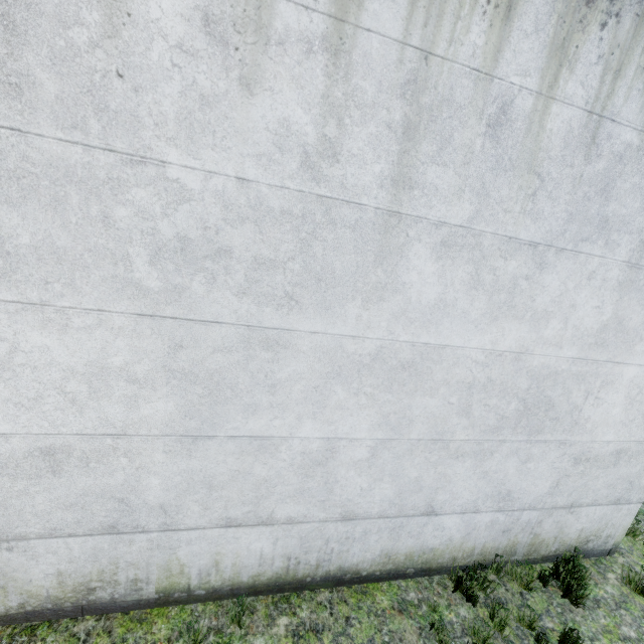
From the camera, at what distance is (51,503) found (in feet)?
11.2

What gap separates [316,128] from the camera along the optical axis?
9.49 ft

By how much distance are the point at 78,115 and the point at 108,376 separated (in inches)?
88.5

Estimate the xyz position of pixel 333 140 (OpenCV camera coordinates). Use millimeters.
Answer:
(106, -1666, 2953)

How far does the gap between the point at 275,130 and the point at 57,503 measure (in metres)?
4.39

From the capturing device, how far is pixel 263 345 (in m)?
3.40

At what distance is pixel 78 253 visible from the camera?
2.78 m

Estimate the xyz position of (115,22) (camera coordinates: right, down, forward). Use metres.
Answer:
(-1.53, -2.22, 2.39)

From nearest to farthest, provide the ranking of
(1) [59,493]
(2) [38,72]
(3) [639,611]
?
(2) [38,72] < (1) [59,493] < (3) [639,611]

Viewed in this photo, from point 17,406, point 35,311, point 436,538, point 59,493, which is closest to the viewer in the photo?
point 35,311

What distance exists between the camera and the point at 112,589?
393cm

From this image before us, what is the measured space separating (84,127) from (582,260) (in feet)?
17.5

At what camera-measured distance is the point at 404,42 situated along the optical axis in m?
2.84

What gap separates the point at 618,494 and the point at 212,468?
6941mm

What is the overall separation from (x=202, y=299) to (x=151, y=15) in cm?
220

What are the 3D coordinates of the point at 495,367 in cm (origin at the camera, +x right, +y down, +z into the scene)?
(226, 60, 420)

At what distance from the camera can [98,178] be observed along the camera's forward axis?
8.70 feet

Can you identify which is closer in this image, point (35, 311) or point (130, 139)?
point (130, 139)

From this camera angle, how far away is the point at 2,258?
8.77 ft

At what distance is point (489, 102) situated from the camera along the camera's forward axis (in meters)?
3.16

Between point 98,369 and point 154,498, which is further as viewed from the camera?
point 154,498

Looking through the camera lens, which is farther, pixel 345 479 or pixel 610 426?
pixel 610 426

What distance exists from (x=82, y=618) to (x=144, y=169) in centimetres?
526
